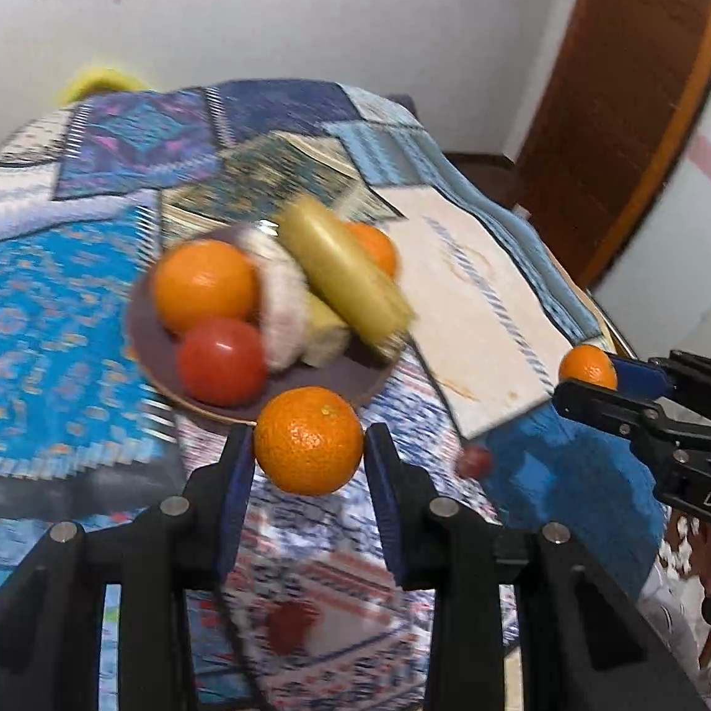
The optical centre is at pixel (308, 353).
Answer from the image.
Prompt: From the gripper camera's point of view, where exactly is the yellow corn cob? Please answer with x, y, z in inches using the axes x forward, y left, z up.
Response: [8.5, -0.7, 1.5]

